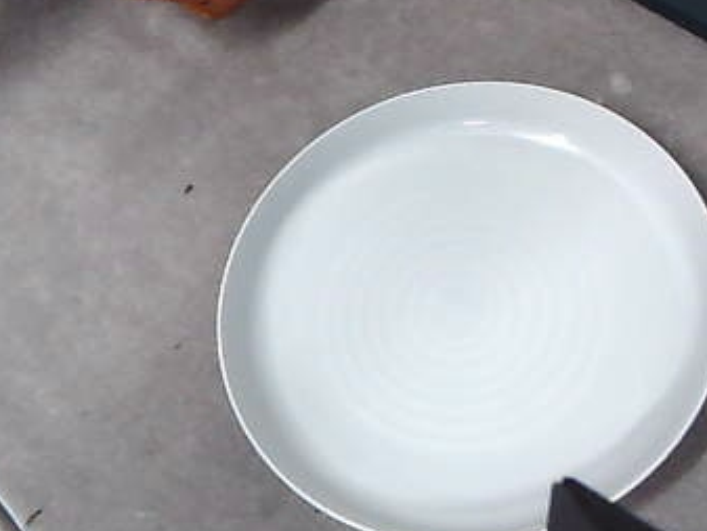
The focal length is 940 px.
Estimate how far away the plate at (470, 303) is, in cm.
34.3
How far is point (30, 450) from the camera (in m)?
0.410
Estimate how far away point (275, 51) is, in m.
0.451
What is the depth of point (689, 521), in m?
0.312
